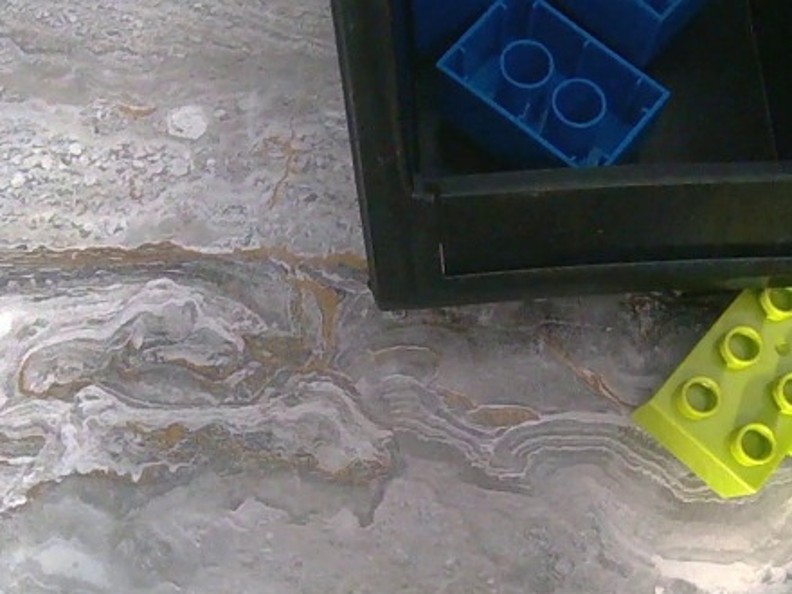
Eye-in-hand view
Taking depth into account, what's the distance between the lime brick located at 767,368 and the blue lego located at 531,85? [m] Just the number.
0.087
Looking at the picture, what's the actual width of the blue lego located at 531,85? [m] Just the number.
0.049
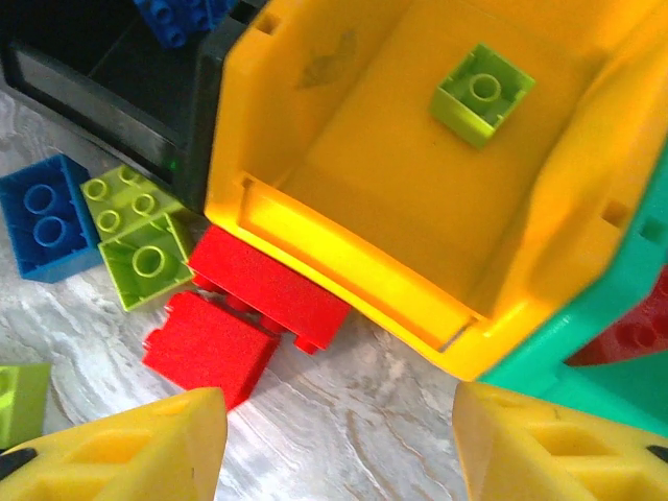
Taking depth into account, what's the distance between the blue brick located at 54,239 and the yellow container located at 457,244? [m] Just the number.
0.179
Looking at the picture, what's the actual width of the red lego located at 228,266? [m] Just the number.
0.020
